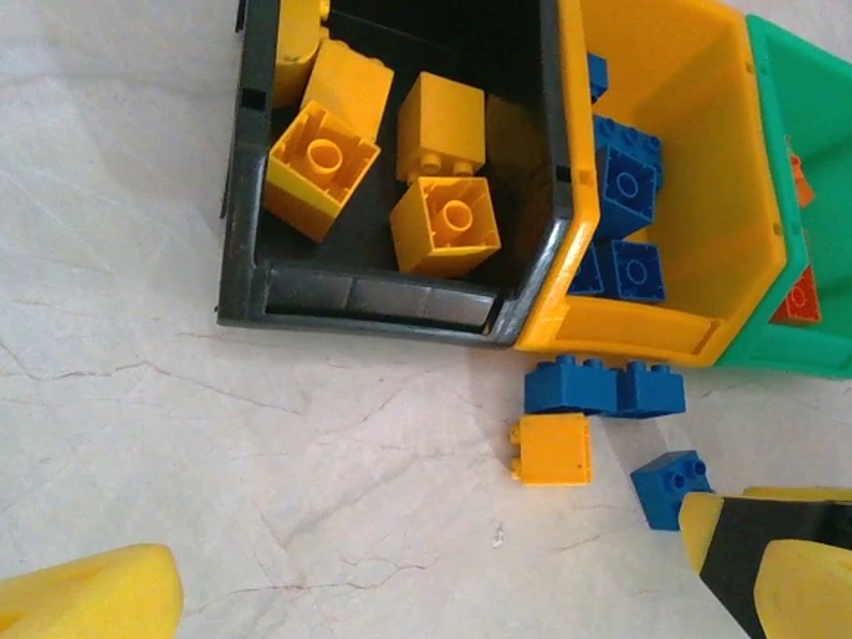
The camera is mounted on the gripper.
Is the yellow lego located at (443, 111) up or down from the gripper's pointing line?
up
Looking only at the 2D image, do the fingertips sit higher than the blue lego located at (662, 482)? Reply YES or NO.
NO
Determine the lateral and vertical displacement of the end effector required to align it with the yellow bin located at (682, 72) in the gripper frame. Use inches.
right 4.8 inches, then up 2.9 inches
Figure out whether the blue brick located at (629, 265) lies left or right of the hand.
right
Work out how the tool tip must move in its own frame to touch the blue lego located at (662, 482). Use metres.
right 0.100 metres, then down 0.111 metres, then forward 0.163 metres
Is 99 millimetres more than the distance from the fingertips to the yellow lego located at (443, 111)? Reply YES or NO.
NO
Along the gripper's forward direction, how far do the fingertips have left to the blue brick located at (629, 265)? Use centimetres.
22.2 centimetres
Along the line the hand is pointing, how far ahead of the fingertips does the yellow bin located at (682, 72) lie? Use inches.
11.3 inches
